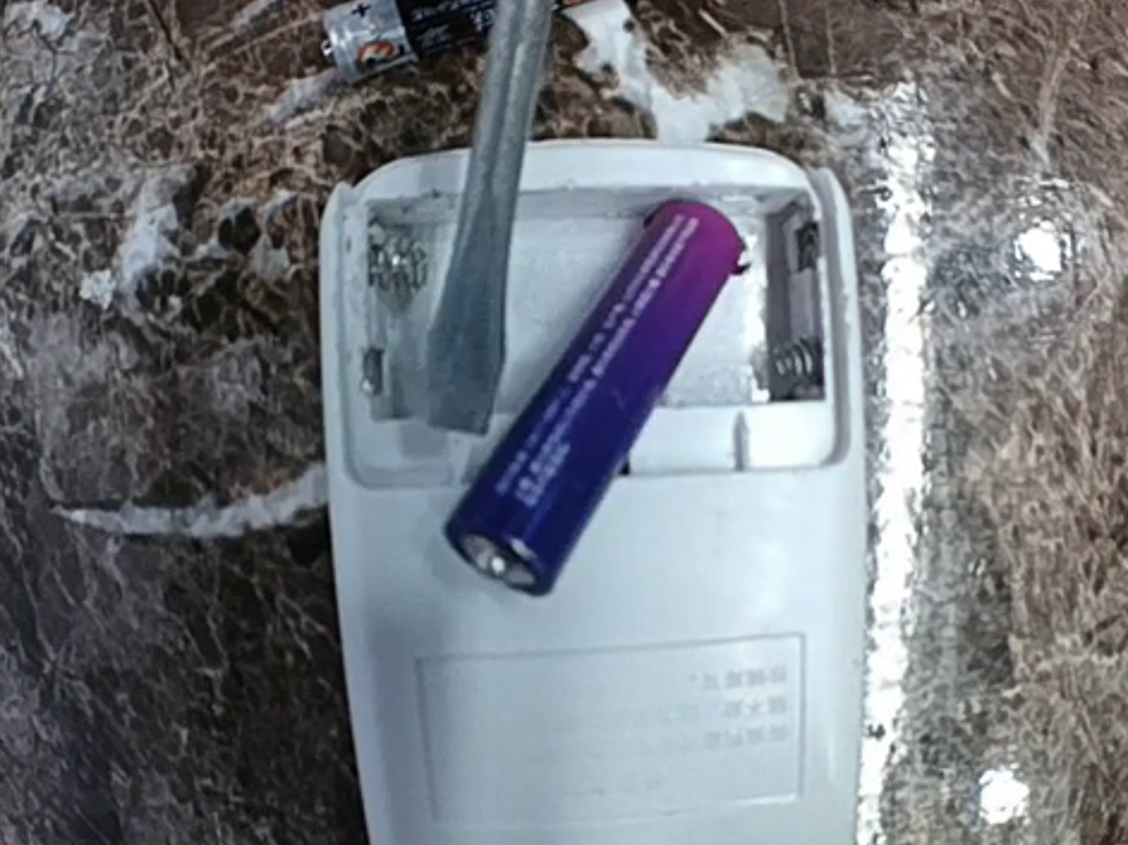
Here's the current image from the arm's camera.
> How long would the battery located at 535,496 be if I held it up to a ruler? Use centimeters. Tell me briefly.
Around 4.1 cm, longest side.
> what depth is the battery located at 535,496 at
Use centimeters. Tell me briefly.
7.2 cm, roughly.
